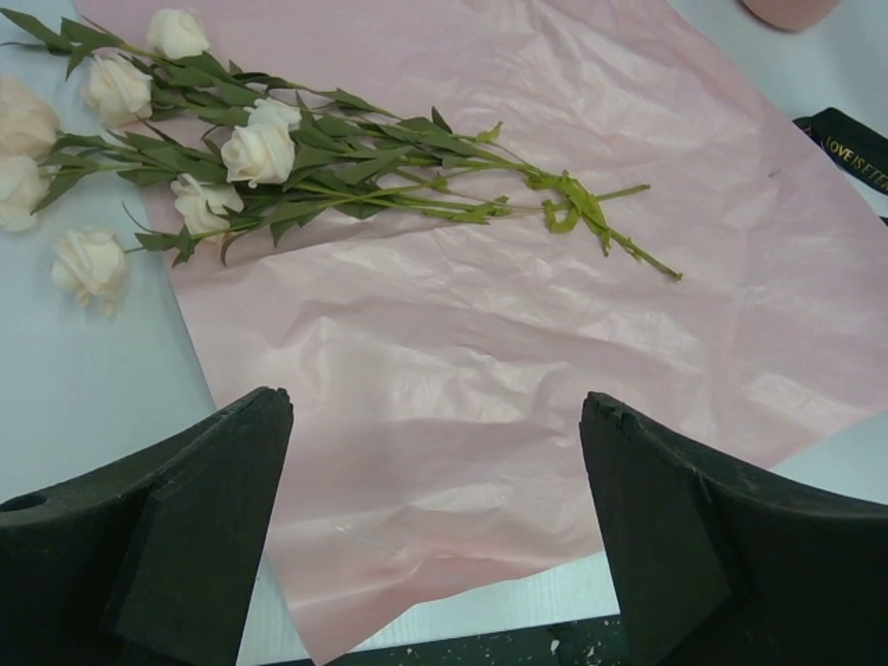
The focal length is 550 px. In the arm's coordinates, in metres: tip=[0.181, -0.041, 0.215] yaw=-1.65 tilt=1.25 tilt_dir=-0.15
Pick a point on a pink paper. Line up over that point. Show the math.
Pink paper: pixel (436, 350)
Spot straight below the gripper: (361, 478)
Gap right in the image ≈ 0.046 m
Gap up in the image ≈ 0.085 m
Image right, in the arm's axes = (cos(yaw), sin(yaw)) = (cos(-1.65), sin(-1.65)) = (-0.079, -0.997)
Image up, in the arm's axes = (-sin(yaw), cos(yaw)) = (0.997, -0.079)
Move = gap right × image right + gap up × image up = 0.046 × (-0.079, -0.997) + 0.085 × (0.997, -0.079) = (0.081, -0.053) m
Goal = tip + move = (0.181, -0.041) + (0.081, -0.053) = (0.262, -0.094) m
Length of the move = √(0.081² + (-0.053)²) = 0.097 m
Already lined up (within 0.02 m)? 0.097 ≥ 0.02, so no
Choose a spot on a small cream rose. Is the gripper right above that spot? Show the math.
Small cream rose: pixel (176, 35)
Spot straight below the gripper: (361, 478)
Gap right in the image ≈ -0.143 m
Gap up in the image ≈ 0.281 m
Image right, in the arm's axes = (cos(yaw), sin(yaw)) = (cos(-1.65), sin(-1.65)) = (-0.079, -0.997)
Image up, in the arm's axes = (-sin(yaw), cos(yaw)) = (0.997, -0.079)
Move = gap right × image right + gap up × image up = -0.143 × (-0.079, -0.997) + 0.281 × (0.997, -0.079) = (0.291, 0.120) m
Goal = tip + move = (0.181, -0.041) + (0.291, 0.120) = (0.472, 0.079) m
Length of the move = √(0.291² + 0.120²) = 0.315 m
Lined up (within 0.02 m)? 0.315 ≥ 0.02, so no
